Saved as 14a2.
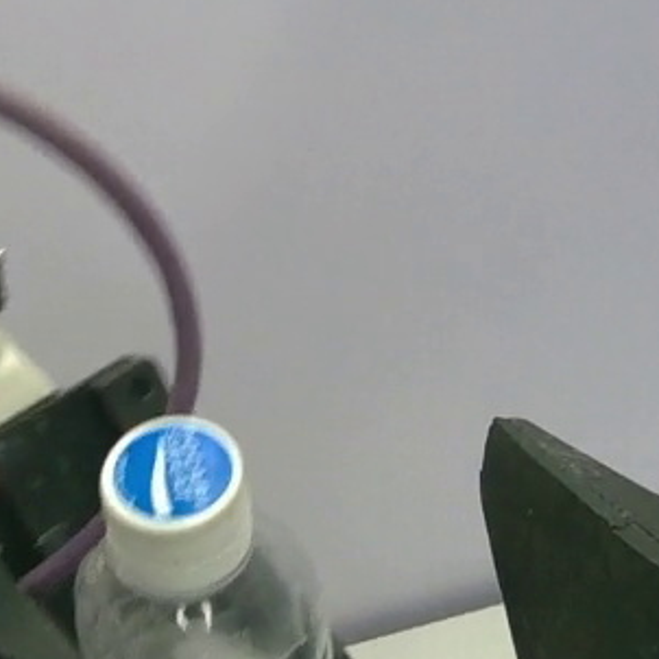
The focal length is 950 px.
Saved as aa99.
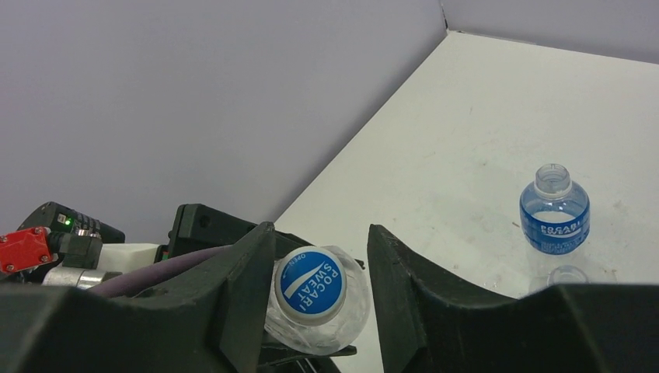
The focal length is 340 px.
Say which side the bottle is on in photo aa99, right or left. Right.
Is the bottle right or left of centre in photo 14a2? Left.
